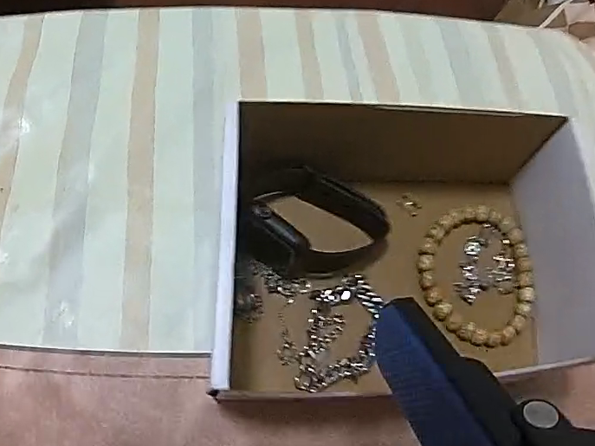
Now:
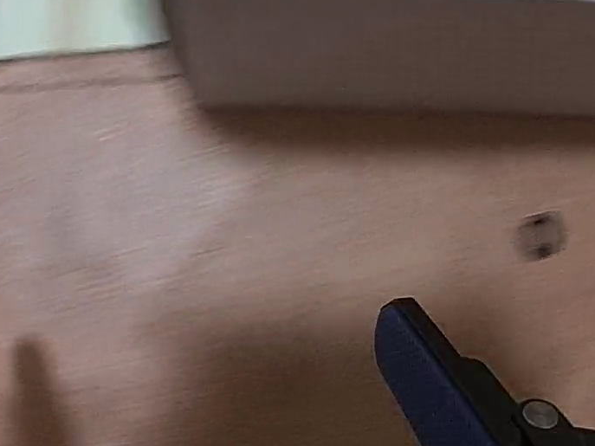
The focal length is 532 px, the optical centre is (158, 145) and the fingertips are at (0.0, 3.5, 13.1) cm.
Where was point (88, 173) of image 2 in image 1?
[145, 435]
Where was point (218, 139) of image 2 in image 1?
[234, 419]
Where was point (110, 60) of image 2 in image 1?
[160, 361]
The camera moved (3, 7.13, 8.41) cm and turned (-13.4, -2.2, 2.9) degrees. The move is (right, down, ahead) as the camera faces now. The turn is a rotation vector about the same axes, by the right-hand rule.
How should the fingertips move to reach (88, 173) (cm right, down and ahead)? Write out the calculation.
In image 1: (145, 435)
Lens distortion: too large to triangulate
Depth ≈ 15.8 cm
Right of the camera = (x - centre x) × depth / focal length = (88 - 158) × 15.8 / 532 = -2.1 cm
Down from the camera = (y - centre y) × depth / focal length = (173 - 145) × 15.8 / 532 = 0.8 cm
From the fingertips = (right, down, depth) - fingertips = (-2.1, 0.8, 15.8) - (0.0, 3.5, 13.1) = (-2.1, -2.7, 2.7) cm
Between the fingers? no
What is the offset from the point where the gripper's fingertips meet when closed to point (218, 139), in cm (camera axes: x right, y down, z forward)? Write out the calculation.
In image 1: (234, 419)
Lens distortion: too large to triangulate
Depth ≈ 15.5 cm
Right of the camera = (x - centre x) × depth / focal length = (218 - 158) × 15.5 / 532 = 1.7 cm
Down from the camera = (y - centre y) × depth / focal length = (139 - 145) × 15.5 / 532 = -0.2 cm
From the fingertips = (right, down, depth) - fingertips = (1.7, -0.2, 15.5) - (0.0, 3.5, 13.1) = (1.7, -3.7, 2.4) cm
Between the fingers? no
